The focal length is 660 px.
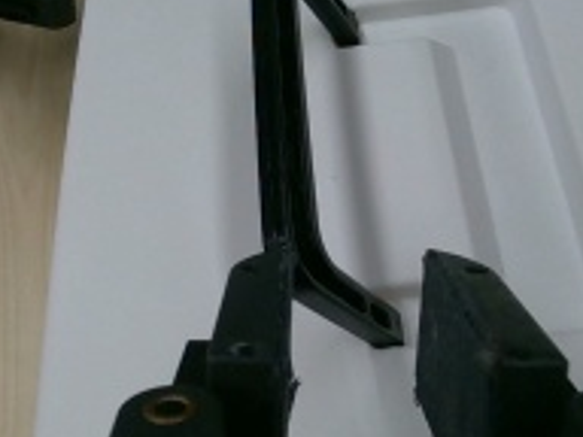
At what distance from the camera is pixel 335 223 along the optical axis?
0.176 meters

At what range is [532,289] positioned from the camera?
0.548ft

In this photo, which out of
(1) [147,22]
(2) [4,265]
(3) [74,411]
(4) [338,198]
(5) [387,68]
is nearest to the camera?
(3) [74,411]

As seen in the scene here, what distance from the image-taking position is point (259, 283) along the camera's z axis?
0.300 ft

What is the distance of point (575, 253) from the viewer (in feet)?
0.560

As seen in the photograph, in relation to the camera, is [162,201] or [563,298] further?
[162,201]

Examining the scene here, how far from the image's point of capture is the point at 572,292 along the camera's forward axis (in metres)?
0.166

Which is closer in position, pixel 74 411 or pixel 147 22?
pixel 74 411

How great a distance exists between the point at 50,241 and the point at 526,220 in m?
0.259

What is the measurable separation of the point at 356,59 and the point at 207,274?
0.270 feet

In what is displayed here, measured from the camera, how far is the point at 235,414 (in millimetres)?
73

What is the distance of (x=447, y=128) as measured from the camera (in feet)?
0.619

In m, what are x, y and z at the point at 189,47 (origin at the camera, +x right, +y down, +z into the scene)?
(-0.033, -0.055, 0.215)

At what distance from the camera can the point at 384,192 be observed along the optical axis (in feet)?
0.591

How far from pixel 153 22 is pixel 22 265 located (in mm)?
180

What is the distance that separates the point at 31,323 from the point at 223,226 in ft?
0.635

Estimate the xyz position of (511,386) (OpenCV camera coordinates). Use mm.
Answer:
(24, 19, 72)

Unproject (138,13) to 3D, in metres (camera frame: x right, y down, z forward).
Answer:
(-0.052, -0.069, 0.227)

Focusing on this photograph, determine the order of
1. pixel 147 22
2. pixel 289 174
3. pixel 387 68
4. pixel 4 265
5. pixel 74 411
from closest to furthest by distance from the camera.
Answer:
pixel 289 174, pixel 74 411, pixel 387 68, pixel 147 22, pixel 4 265

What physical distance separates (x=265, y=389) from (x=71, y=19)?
0.295m

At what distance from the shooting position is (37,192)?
0.368m

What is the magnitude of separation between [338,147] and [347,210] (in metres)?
0.021

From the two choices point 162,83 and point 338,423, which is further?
point 162,83
